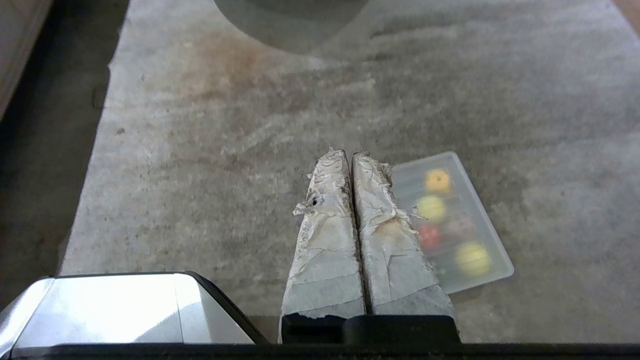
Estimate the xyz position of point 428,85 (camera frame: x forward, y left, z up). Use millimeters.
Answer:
(876, -294, 267)

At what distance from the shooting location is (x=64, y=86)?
982mm

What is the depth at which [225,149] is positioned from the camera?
0.840 metres

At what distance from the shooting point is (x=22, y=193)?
0.830 meters

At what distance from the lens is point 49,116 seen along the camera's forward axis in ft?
3.065

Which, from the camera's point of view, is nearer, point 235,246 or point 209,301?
point 209,301

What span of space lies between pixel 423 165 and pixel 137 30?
1030mm

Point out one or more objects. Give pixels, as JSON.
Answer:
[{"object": "clear box", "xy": [480, 253]}]

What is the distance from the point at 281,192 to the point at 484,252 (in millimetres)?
457

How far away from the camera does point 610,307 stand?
63.3 centimetres

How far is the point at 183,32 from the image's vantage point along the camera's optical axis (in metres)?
1.041

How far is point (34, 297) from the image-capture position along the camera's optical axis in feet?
1.499

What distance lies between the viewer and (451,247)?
25.15 inches

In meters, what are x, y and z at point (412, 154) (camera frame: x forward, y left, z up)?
(0.792, -0.225, 0.070)

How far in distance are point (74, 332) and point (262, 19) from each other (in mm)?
961

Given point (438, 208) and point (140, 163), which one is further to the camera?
point (140, 163)

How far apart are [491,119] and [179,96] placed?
2.819 feet

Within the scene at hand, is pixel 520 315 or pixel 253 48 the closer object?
pixel 520 315
